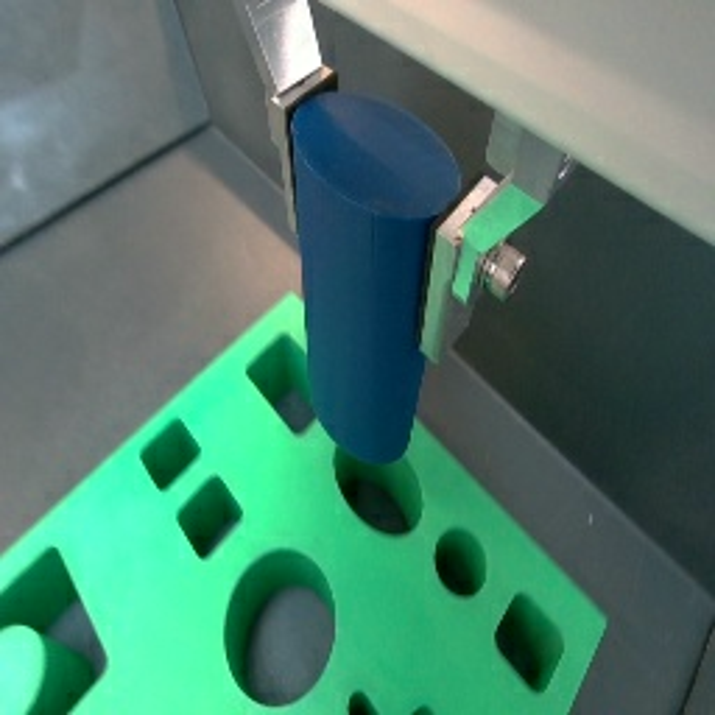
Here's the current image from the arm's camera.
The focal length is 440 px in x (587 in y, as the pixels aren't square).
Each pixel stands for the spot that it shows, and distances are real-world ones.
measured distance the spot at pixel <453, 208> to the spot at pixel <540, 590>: 6.7 inches
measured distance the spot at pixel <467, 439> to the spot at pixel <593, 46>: 10.5 inches
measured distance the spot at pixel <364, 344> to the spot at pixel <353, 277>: 0.8 inches
